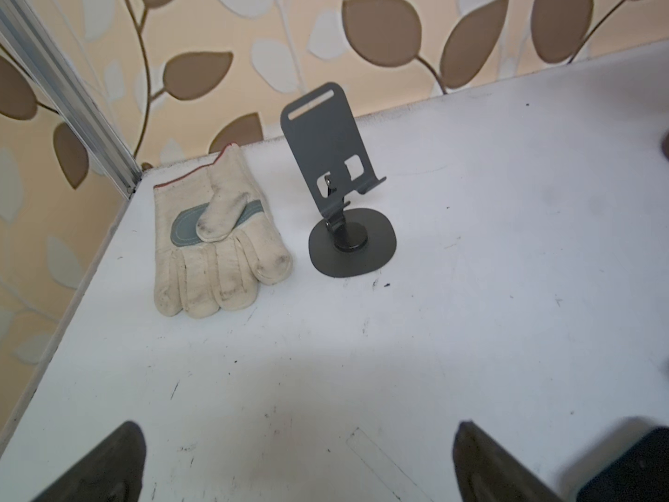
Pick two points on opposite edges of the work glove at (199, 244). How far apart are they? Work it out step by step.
Actual size ≈ 13.2 cm
Endpoints: (155, 265), (270, 212)
Size in the image = sqrt((270 - 155)^2 + (265 - 212)^2) = 127 px
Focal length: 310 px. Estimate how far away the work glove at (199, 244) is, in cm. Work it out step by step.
Distance from the camera = focal length * actual size / size in the image = 310 * 13.2 / 127 = 32.2 cm
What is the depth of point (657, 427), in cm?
16.4
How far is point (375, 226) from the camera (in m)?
0.303
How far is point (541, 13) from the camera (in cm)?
38.4
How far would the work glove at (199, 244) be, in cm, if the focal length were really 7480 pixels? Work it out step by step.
Distance from the camera = focal length * actual size / size in the image = 7480 * 13.2 / 127 = 777.4 cm
